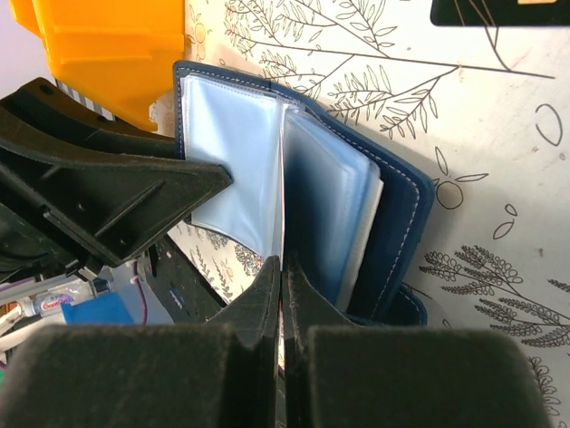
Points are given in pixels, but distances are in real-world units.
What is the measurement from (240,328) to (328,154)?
0.07m

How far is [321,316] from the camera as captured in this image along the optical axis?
83 mm

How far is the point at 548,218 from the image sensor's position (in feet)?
0.31

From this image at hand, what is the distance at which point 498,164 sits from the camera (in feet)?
0.33

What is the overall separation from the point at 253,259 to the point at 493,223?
0.15 meters

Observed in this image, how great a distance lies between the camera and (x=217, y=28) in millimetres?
194

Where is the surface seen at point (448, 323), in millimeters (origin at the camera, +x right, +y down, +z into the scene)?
(59, 40, 128)

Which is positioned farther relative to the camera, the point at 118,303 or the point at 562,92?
the point at 118,303

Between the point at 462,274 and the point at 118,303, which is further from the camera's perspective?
the point at 118,303

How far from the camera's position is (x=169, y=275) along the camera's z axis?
1.345 feet

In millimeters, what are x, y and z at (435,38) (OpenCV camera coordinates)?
(45, -52, 105)

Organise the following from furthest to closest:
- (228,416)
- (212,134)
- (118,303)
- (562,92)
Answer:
1. (118,303)
2. (212,134)
3. (562,92)
4. (228,416)

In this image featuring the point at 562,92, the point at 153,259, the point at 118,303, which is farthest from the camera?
the point at 118,303

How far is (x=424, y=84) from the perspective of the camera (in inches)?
4.37

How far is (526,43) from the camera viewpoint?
0.09 m

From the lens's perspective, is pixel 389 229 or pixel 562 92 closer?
pixel 562 92

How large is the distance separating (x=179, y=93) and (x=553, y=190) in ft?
0.53

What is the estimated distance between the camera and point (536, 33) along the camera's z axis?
8.6 centimetres

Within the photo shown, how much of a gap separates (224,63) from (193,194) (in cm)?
7.5

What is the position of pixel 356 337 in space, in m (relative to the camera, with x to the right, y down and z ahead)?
(0.007, 0.011, 0.033)

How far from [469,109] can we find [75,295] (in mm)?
926

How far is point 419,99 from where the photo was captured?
0.374 feet

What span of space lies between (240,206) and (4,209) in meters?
0.12
